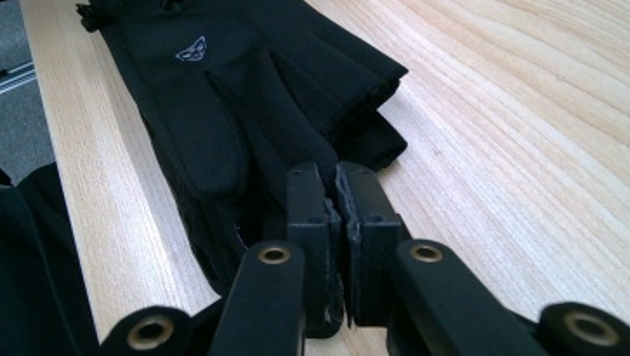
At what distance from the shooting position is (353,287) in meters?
0.079

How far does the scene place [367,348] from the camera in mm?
135

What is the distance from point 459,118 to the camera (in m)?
0.178

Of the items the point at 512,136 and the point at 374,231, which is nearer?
the point at 374,231

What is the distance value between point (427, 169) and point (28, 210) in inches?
9.30

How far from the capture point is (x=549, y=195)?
6.20 inches

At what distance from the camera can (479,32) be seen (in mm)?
203

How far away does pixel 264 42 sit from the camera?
0.172 m

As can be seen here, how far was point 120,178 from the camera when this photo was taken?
0.573 ft

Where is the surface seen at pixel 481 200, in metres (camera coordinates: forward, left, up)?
(0.159, -0.068, -0.009)

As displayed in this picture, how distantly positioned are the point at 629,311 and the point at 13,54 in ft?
5.436

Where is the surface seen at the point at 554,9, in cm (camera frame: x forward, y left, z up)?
(20.6, -12.9, 9.1)

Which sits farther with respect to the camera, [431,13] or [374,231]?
[431,13]

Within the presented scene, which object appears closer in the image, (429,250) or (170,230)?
(429,250)

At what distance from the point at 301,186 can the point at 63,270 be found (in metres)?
0.177

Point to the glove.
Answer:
(226, 72)

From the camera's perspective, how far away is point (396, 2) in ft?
0.716

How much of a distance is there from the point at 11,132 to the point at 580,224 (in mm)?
1336
